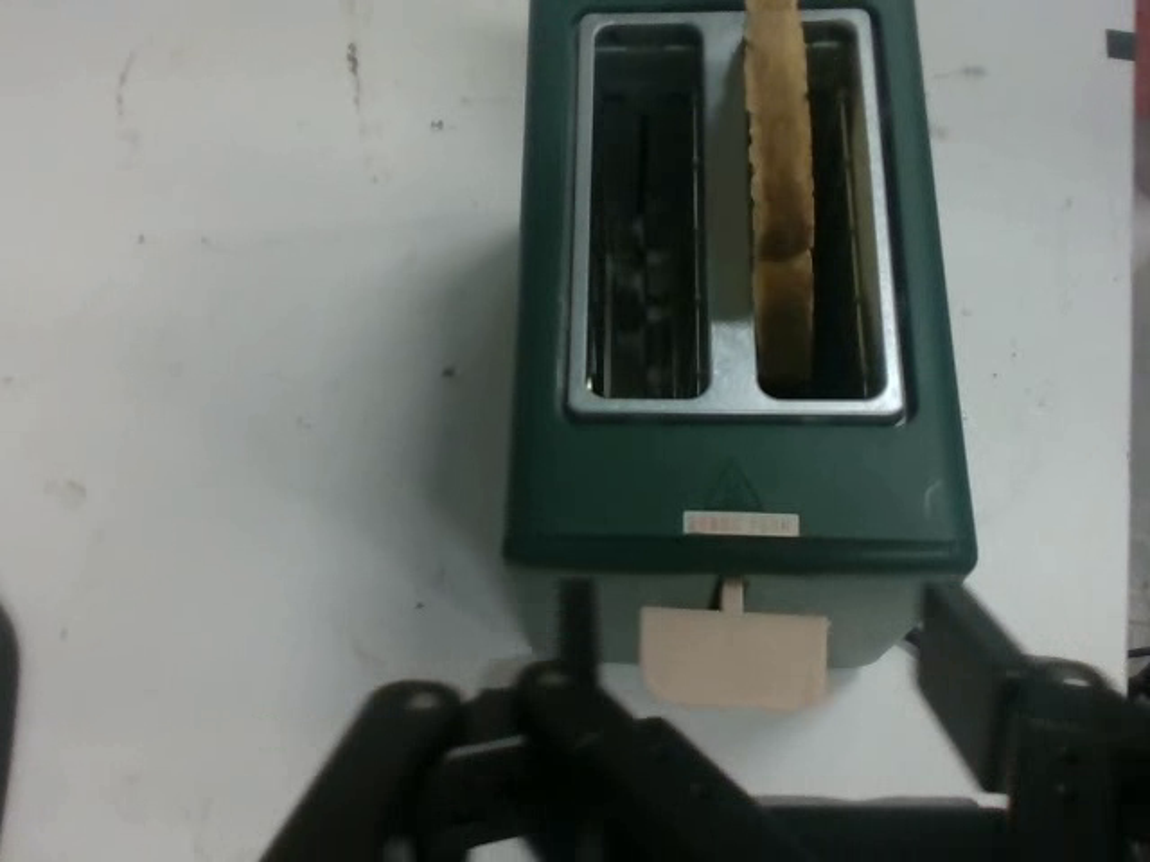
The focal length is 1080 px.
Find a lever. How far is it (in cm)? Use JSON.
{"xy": [735, 656], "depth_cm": 30.6}
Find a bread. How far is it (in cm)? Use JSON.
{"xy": [780, 198], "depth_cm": 26.9}
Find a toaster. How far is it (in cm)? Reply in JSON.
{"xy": [735, 485], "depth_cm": 29.2}
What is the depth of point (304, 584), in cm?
45.5
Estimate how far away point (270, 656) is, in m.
0.444
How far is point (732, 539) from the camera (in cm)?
28.9
